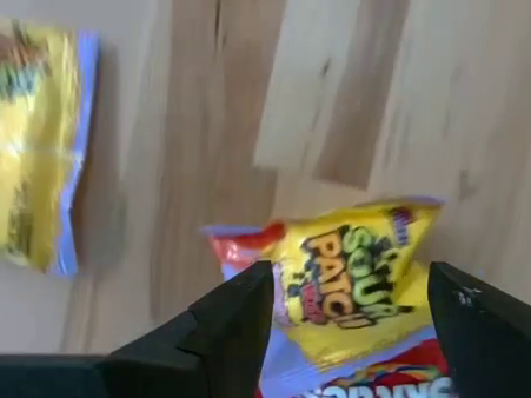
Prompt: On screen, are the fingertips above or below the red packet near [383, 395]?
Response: The fingertips appear above the red packet near [383, 395] in the image.

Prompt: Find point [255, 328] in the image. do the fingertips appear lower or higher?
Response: In the image, the fingertips appear higher than point [255, 328].

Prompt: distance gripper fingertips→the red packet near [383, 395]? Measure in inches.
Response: About 2 inches.

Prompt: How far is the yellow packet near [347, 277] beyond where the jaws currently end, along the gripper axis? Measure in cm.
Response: About 1 centimetre.

